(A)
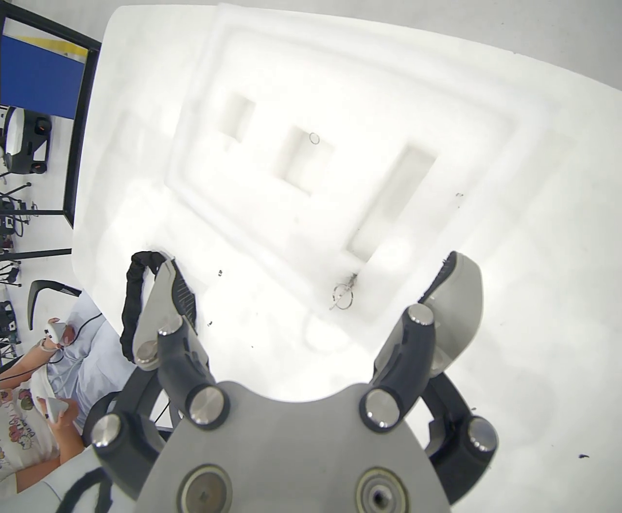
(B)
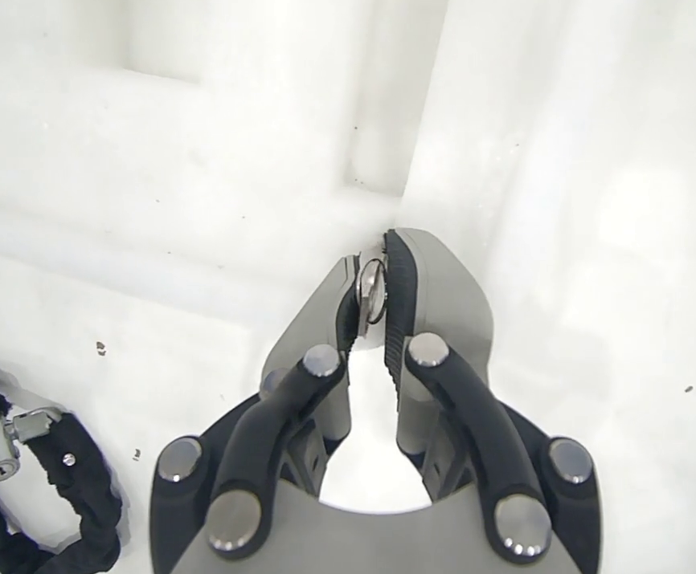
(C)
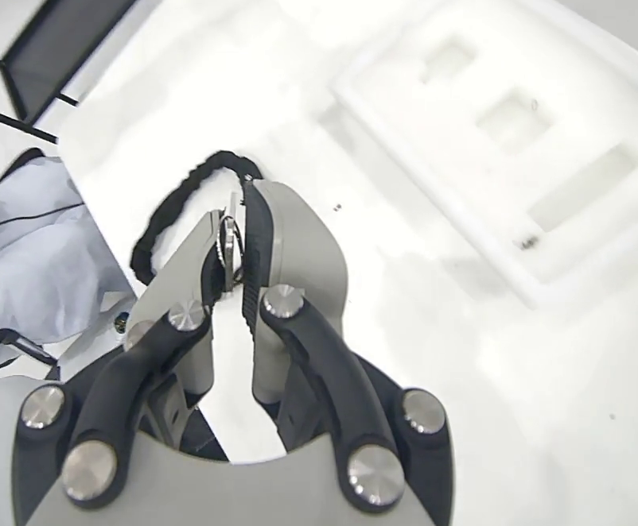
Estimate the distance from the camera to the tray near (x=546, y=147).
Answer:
Roughly 0.368 metres
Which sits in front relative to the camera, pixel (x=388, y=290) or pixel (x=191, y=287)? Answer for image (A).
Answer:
Pixel (x=388, y=290)
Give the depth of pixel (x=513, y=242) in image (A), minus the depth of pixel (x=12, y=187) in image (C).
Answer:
-0.550 metres
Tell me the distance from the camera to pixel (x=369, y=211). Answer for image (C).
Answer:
Roughly 0.438 metres
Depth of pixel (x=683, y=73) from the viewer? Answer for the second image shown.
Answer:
Roughly 0.109 metres
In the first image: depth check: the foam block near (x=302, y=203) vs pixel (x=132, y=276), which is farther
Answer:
Pixel (x=132, y=276)
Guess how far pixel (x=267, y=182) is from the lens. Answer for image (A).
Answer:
Roughly 0.225 metres
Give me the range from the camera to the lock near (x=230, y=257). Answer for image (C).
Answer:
Roughly 0.116 metres
